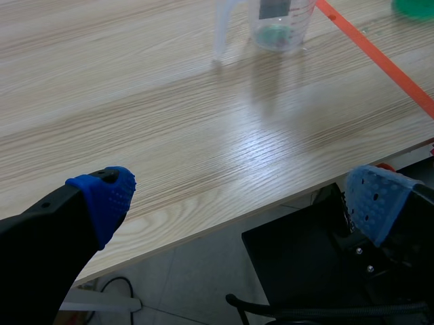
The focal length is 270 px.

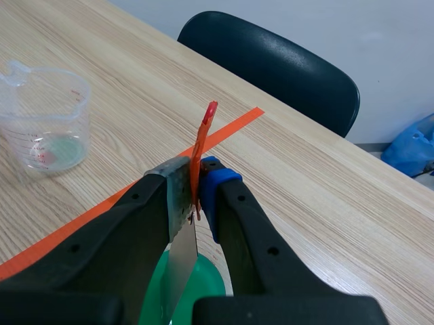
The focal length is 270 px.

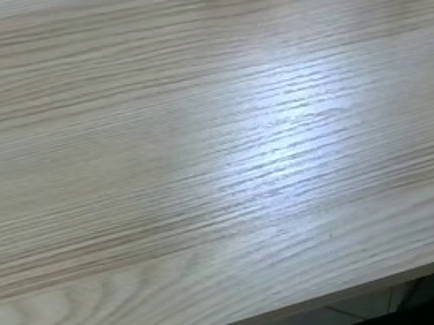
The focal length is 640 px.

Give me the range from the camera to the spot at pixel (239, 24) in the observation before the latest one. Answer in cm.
58.7 cm
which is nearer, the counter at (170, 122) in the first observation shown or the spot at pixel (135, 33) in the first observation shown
the counter at (170, 122) in the first observation shown
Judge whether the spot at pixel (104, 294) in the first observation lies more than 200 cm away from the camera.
nope
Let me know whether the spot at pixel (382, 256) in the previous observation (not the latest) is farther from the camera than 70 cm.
nope
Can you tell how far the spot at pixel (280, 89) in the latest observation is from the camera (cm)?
32.2 cm
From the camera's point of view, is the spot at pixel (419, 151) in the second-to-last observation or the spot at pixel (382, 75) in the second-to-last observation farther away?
the spot at pixel (419, 151) in the second-to-last observation
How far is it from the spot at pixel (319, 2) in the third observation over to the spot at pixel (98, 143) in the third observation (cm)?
14.7 cm
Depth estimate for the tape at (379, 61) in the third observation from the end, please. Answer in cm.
33.6 cm
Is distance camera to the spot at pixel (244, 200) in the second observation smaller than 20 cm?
yep
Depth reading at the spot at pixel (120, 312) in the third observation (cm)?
25.9 cm
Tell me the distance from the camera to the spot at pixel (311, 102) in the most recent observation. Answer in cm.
31.8 cm
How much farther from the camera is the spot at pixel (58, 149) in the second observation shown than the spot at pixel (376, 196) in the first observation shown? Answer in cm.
18.1 cm
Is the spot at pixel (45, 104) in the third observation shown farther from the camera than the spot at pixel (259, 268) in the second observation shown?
yep
